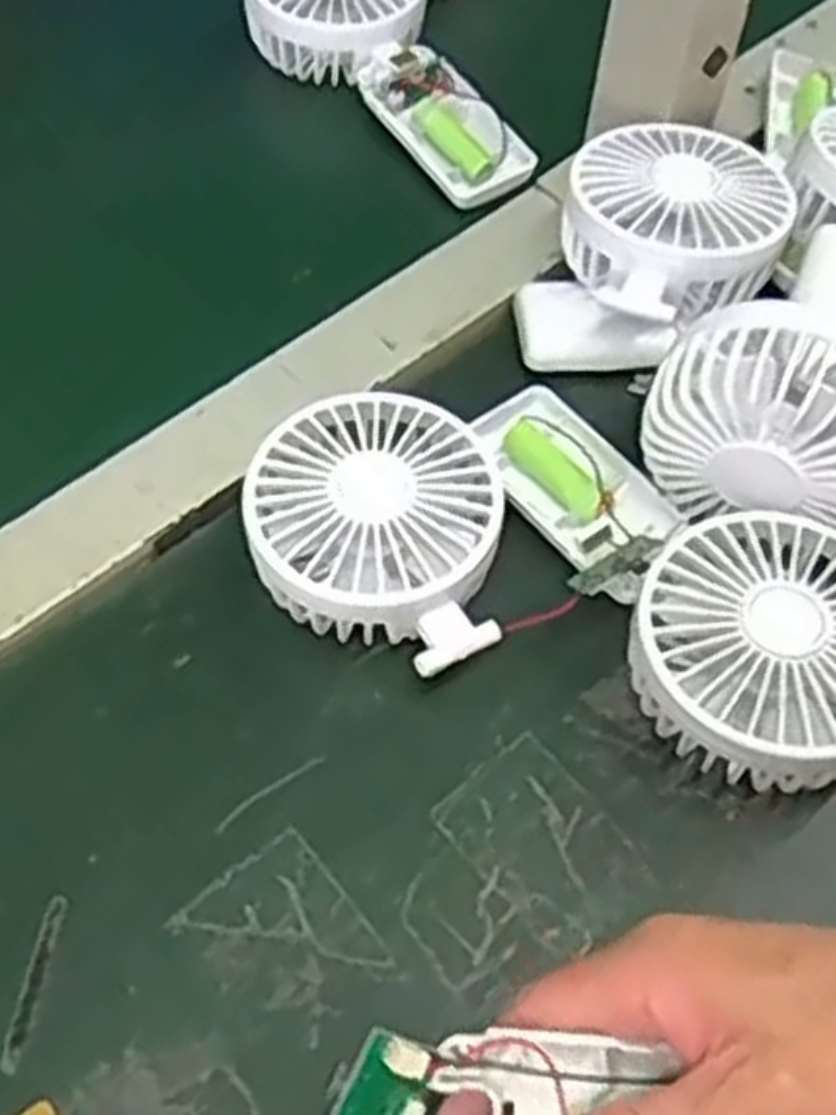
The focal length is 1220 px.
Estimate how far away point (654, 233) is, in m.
0.465
